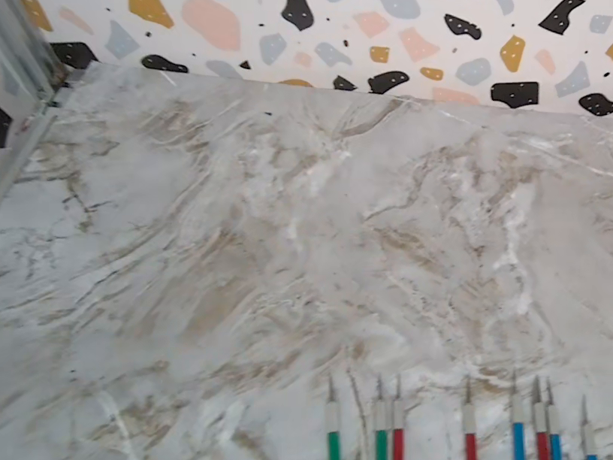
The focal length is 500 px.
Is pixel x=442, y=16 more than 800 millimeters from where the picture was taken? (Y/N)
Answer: N
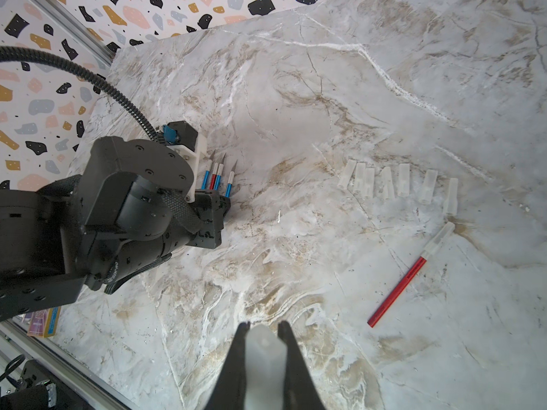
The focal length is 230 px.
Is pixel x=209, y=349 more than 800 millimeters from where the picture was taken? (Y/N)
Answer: N
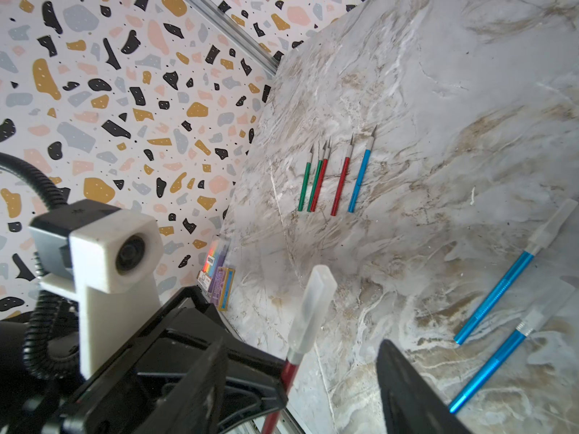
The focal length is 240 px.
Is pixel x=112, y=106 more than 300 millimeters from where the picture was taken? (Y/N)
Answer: Y
